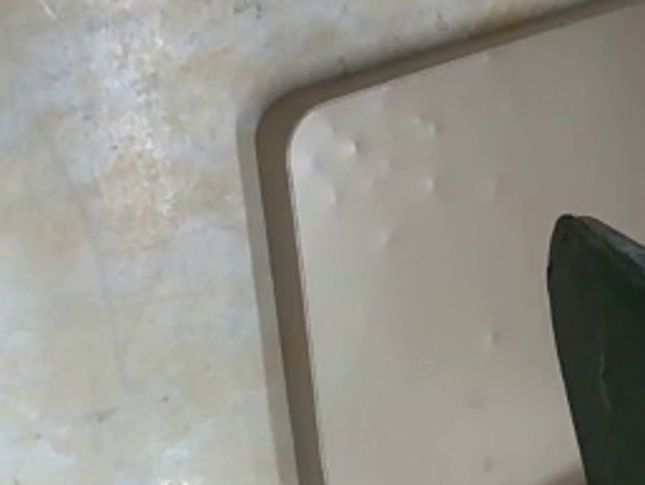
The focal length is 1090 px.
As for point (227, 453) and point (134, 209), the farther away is point (227, 453).
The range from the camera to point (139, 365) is 12.8 inches.
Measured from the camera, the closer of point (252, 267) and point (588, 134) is point (252, 267).
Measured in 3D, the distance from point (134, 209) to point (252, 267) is 1.8 inches.
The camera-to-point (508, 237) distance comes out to 15.5 inches.
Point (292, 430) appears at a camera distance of 14.5 inches.
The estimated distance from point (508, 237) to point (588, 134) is 1.9 inches.
